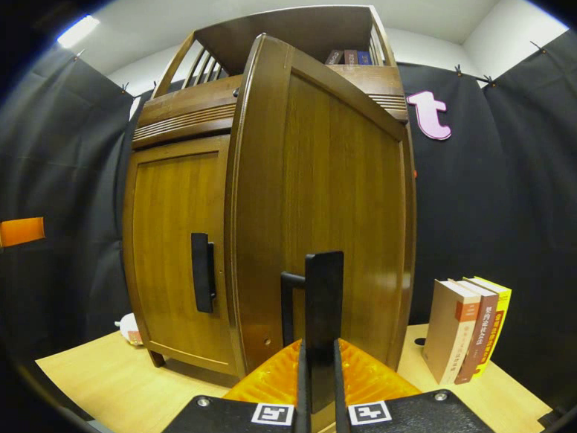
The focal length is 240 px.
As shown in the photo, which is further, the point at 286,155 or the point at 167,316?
the point at 167,316

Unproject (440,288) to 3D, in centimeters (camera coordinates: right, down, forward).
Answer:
(39.8, 21.3, 50.7)

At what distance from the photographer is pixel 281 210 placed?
164 mm

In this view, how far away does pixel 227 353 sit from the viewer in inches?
16.18

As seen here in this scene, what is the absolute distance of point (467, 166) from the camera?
2.703 ft

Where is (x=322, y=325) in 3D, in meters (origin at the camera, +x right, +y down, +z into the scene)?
(0.018, 0.069, 0.120)

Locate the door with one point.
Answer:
(323, 216)

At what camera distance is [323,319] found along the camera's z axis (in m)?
0.121

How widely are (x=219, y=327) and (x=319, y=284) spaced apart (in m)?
0.390

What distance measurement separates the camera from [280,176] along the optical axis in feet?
0.540

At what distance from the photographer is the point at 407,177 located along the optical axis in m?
0.354

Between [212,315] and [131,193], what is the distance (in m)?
0.348

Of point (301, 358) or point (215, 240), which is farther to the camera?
point (215, 240)

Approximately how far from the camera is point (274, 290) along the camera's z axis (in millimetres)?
150

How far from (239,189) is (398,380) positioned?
141 millimetres

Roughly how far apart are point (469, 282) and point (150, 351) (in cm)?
90.2

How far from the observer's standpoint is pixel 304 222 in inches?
6.94

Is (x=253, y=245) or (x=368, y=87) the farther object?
(x=368, y=87)
